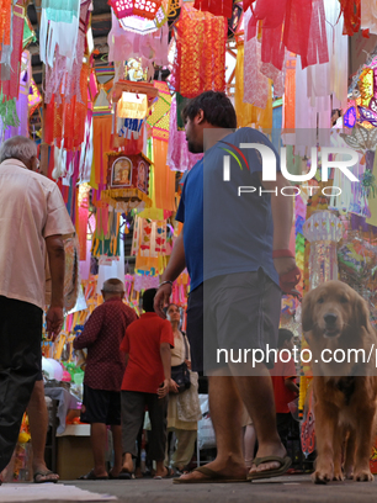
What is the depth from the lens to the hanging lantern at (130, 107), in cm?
631.6
